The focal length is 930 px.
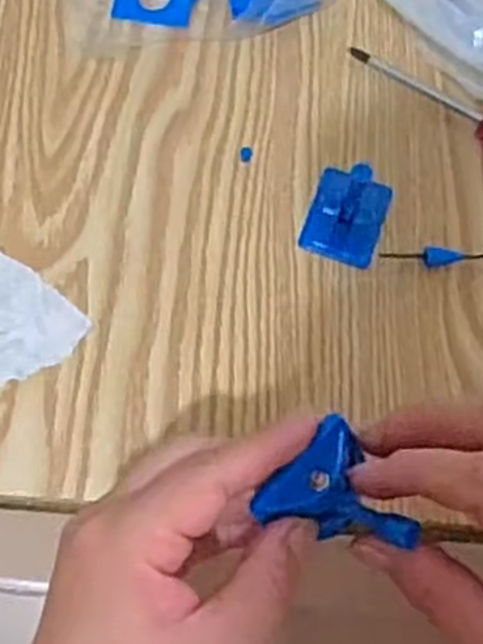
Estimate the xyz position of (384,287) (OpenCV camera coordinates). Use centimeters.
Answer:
(6.5, -1.6, 42.6)

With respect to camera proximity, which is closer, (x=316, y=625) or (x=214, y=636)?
(x=214, y=636)

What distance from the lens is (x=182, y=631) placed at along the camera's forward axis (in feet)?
0.928

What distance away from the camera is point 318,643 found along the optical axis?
1.253 ft

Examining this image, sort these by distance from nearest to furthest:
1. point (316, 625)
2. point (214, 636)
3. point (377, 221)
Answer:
point (214, 636) < point (316, 625) < point (377, 221)

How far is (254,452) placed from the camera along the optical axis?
30.6 cm

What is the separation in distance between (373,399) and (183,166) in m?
0.141

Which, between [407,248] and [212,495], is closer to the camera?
[212,495]

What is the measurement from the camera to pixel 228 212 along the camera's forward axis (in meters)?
0.435

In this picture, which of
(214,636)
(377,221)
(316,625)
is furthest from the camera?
(377,221)

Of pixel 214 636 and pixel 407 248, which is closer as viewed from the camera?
pixel 214 636

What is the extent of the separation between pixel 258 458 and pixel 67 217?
0.178 meters

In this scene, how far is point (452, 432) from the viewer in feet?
1.014

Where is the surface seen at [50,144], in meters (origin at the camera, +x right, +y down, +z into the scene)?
(-0.093, -0.086, 0.442)

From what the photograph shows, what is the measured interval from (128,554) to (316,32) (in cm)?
30.0

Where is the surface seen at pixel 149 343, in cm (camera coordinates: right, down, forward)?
(-4.1, 0.9, 41.2)

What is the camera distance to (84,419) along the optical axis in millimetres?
401

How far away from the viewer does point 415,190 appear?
17.48 inches

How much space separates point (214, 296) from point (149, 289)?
0.029 m

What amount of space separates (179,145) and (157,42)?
0.063 meters

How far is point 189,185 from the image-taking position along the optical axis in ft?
1.440

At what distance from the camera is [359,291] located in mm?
425

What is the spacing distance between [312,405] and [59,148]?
6.78 inches
